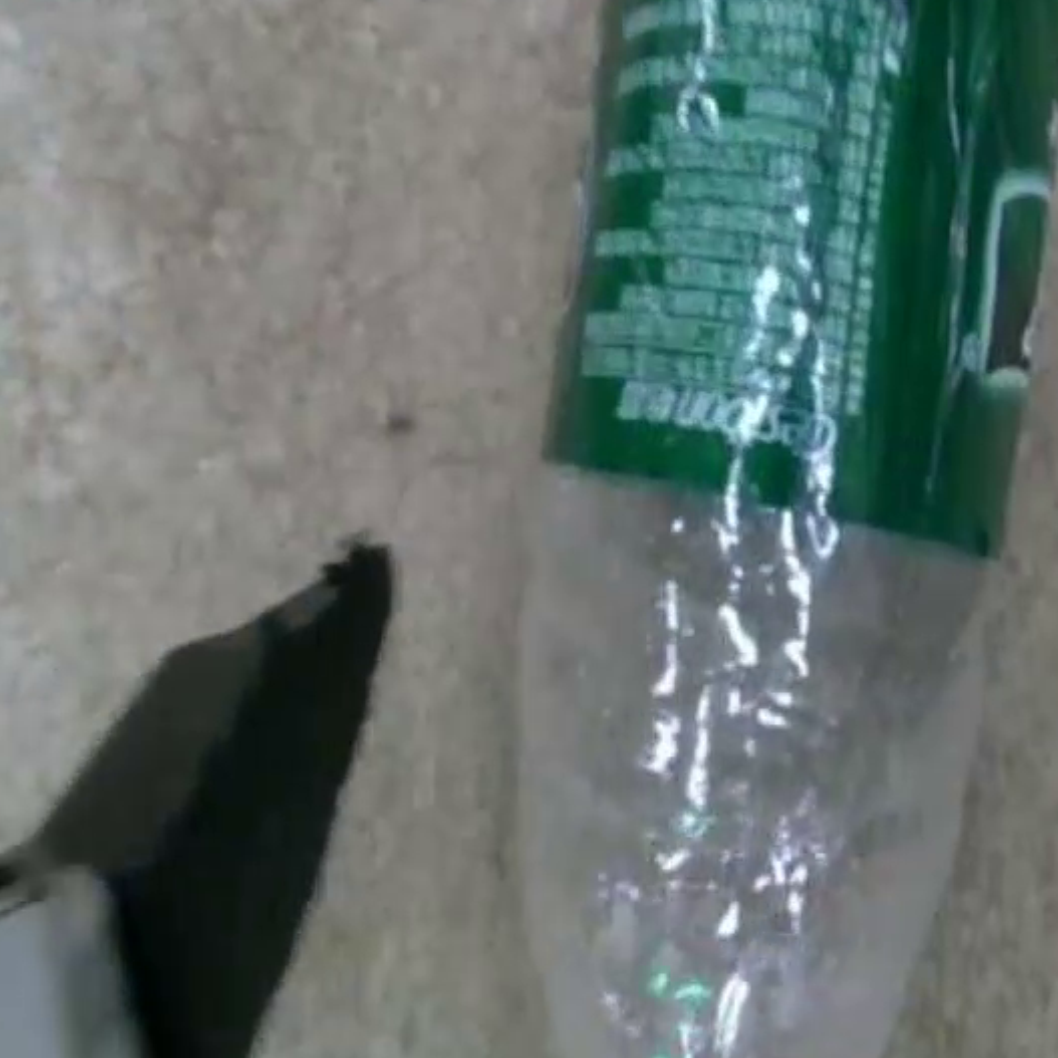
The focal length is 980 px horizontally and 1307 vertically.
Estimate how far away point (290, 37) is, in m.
0.172
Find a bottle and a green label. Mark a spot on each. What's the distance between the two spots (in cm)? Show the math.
Bottle: pixel (794, 362), depth ≈ 10.6 cm
Green label: pixel (834, 81), depth ≈ 10.4 cm
Gap across the image ≈ 2.3 cm
Depth gap = 10.6 − 10.4 = 0.2 cm
Total distance = √(gap across the image² + depth gap²) = √(2.3² + 0.2²) = 2.3 cm
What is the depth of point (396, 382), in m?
0.170
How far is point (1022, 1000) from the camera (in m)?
0.161
